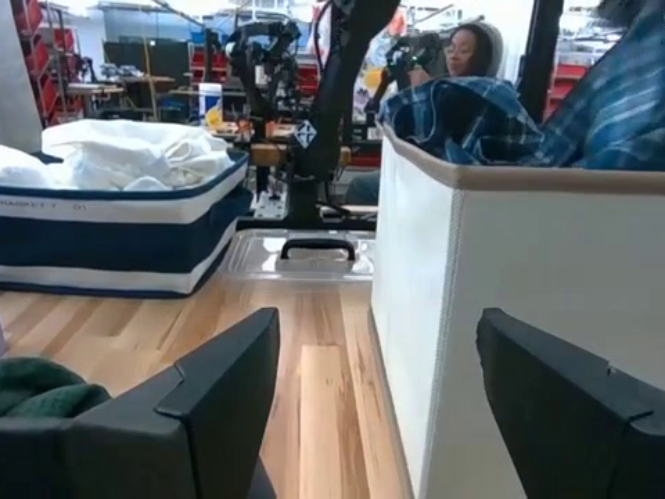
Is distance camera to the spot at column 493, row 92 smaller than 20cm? no
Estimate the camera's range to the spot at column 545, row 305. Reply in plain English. Estimated at 21.9cm.
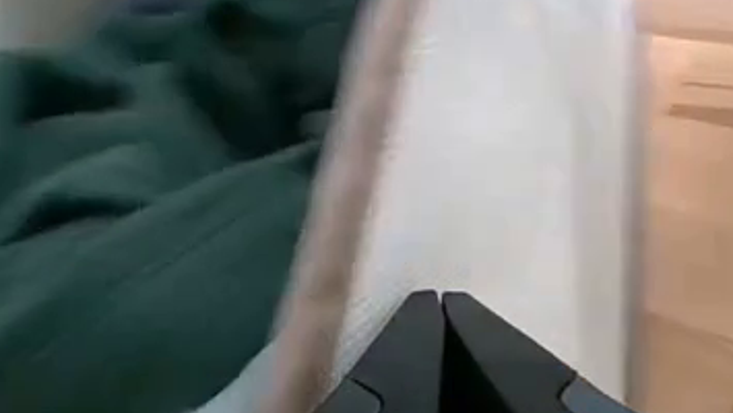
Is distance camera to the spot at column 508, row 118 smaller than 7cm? no
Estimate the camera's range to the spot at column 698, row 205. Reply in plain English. Estimated at 28.2cm.
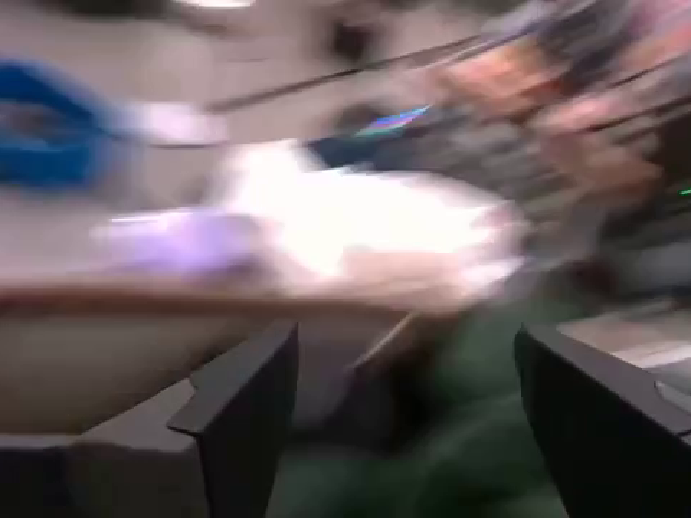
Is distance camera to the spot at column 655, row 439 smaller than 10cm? yes
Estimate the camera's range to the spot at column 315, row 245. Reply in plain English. Estimated at 42.8cm.
